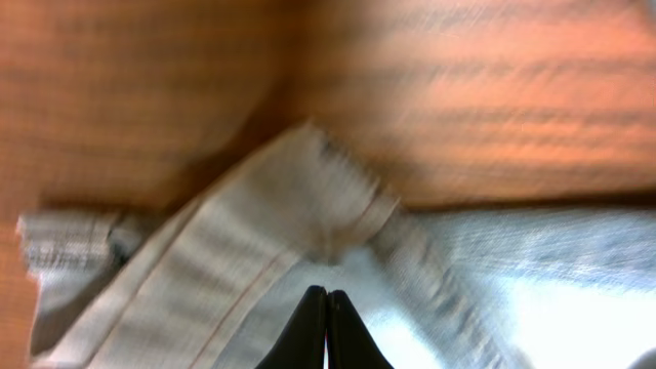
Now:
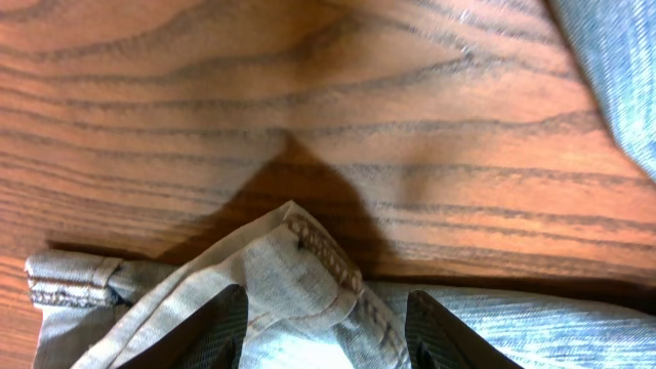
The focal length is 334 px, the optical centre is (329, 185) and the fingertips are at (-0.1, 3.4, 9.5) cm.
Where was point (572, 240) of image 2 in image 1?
[610, 145]
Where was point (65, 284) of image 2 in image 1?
[62, 241]
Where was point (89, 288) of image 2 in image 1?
[89, 243]
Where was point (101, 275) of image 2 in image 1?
[103, 227]
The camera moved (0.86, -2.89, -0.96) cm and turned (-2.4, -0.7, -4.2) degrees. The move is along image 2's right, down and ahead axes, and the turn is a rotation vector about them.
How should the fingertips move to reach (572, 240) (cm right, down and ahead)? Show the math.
Match in image 1: (610, 145)
Lens distortion: small
Corrected for the turn = (610, 145) rotated by (2.4, 0.7, 4.2) degrees = (621, 151)
Shift in y = 151 - 240 = -89 px
Pixels from centre = 151 - 185 = -34 px
Depth = (focal length * move down - pixels from centre * move ahead) / shift = (334 * (-2.89) - (-34) * (-0.96)) / (-89) = (-965.26 - 32.64) / (-89) = -997.9 / (-89) = 11.2 cm
Right of the camera: about 8.3 cm
Down from the camera: about 1.9 cm
Offset = (right, down, depth) - fingertips = (8.3, 1.9, 11.2) - (-0.1, 3.4, 9.5) = (8.4, -1.5, 1.7) cm
Would the fingertips close on that exact spot? no
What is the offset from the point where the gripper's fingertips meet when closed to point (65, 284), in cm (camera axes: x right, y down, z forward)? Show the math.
Match in image 1: (62, 241)
Lens distortion: small
Corrected for the turn = (62, 241) rotated by (2.4, 0.7, 4.2) degrees = (67, 207)
Shift in y = 207 - 284 = -77 px
Pixels from centre = 207 - 185 = 22 px
Depth = (focal length * move down - pixels from centre * move ahead) / shift = (334 * (-2.89) - 22 * (-0.96)) / (-77) = (-965.26 - (-21.12)) / (-77) = -944.14 / (-77) = 12.3 cm
Right of the camera: about -9.9 cm
Down from the camera: about 3.7 cm
Offset = (right, down, depth) - fingertips = (-9.9, 3.7, 12.3) - (-0.1, 3.4, 9.5) = (-9.8, 0.3, 2.8) cm
Would the fingertips close on that exact spot? no
